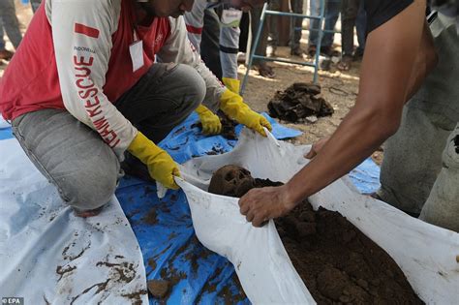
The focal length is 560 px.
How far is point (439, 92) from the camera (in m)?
1.970
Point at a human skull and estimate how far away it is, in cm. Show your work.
Position in the image: (231, 181)
Edge pixels: (209, 184), (254, 179)
Size in pixels = √((254 - 209)² + (184 - 179)²) = 45 px
Real size ≈ 16.5 cm
Distance from the camera = focal length · real size / size in pixels = 560 · 16.5 / 45 = 205.3 cm
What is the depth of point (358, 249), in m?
1.821
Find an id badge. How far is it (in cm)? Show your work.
Position in the image: (137, 54)
Edge pixels: (137, 41), (137, 70)
Size in pixels = 70 - 41 = 29 px
Real size ≈ 10.6 cm
Distance from the camera = focal length · real size / size in pixels = 560 · 10.6 / 29 = 204.7 cm
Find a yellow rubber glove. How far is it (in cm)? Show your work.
Position in the image: (155, 161)
Edge pixels: (134, 137), (178, 187)
Size in pixels = √((178 - 134)² + (187 - 137)²) = 67 px
Real size ≈ 24.6 cm
Distance from the camera = focal length · real size / size in pixels = 560 · 24.6 / 67 = 205.6 cm
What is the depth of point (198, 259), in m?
1.992
